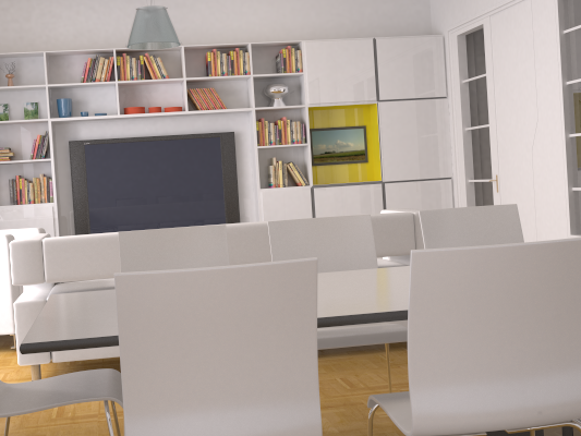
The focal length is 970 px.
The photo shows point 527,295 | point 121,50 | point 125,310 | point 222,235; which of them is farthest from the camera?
point 121,50

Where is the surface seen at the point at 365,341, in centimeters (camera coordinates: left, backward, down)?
(-30, -387, 49)

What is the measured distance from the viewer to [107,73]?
9421mm

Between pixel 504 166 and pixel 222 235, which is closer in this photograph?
pixel 222 235

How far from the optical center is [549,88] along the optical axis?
25.2ft

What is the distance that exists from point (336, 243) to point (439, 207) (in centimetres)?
581

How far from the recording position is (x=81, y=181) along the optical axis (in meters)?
9.55

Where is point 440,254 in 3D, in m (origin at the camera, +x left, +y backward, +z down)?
(-0.36, -2.30, 0.09)

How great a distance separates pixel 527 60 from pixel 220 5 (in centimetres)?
338

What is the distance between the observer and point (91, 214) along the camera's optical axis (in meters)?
9.58

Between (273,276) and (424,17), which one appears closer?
(273,276)

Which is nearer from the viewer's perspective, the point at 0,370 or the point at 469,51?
the point at 0,370

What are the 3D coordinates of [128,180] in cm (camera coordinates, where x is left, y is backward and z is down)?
(163, -964, -38)

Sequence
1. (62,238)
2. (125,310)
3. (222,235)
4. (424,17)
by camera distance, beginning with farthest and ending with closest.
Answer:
1. (424,17)
2. (62,238)
3. (222,235)
4. (125,310)

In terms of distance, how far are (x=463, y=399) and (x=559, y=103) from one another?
5.56 m

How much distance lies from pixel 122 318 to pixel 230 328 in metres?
0.25

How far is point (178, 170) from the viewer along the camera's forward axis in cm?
973

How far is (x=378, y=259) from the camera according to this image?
21.6 ft

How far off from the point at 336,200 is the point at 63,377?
660cm

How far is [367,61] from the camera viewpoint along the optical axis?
32.2ft

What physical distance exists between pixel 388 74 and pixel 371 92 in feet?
0.84

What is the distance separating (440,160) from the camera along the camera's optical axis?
9981 mm

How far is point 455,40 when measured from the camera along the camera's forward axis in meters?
9.64
